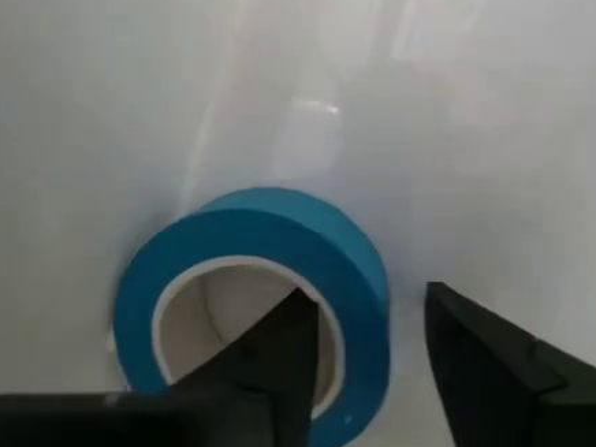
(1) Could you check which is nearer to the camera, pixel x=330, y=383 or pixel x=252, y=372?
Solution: pixel x=252, y=372
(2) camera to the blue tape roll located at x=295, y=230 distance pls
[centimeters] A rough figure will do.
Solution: 9
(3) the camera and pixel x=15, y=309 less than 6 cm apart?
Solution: No
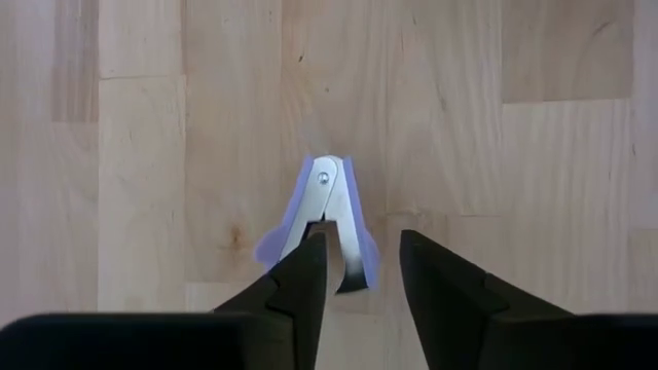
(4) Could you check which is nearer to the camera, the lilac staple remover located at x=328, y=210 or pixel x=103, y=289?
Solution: lilac staple remover located at x=328, y=210
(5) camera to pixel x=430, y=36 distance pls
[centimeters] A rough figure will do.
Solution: 14
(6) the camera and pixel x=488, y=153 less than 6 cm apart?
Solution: No
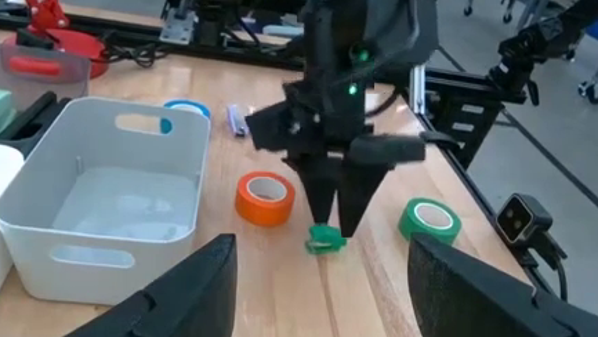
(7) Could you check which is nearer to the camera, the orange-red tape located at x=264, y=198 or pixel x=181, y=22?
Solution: orange-red tape located at x=264, y=198
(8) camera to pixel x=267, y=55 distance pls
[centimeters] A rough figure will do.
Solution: 80
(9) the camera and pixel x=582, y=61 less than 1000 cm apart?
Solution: Yes
